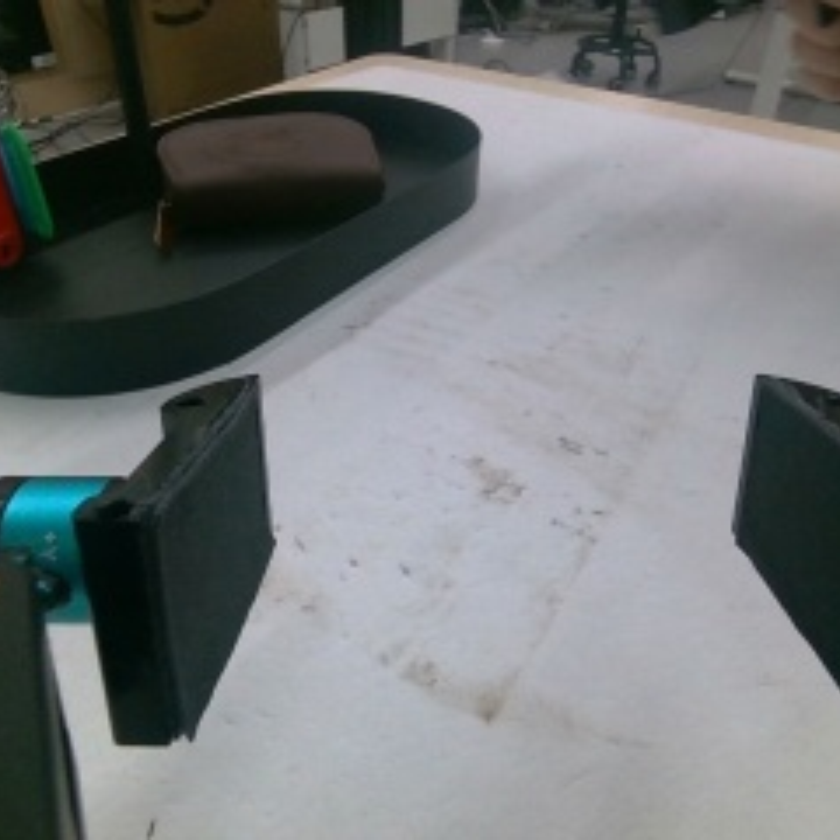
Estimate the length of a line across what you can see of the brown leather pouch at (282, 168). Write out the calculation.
Real span ≈ 10.2 cm
Endpoints: (165, 186), (377, 154)
Span in the image = √((377 − 165)² + (186 − 154)²) = 214 px
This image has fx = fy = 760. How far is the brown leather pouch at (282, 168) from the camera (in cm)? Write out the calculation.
Depth = focal length × real span / span in the image = 760 × 10.2 / 214 = 36.2 cm
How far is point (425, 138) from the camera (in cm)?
44.2
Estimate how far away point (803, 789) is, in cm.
15.5
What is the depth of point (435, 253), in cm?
35.4
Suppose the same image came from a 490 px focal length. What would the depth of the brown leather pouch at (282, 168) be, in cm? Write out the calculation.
Depth = focal length × real span / span in the image = 490 × 10.2 / 214 = 23.4 cm
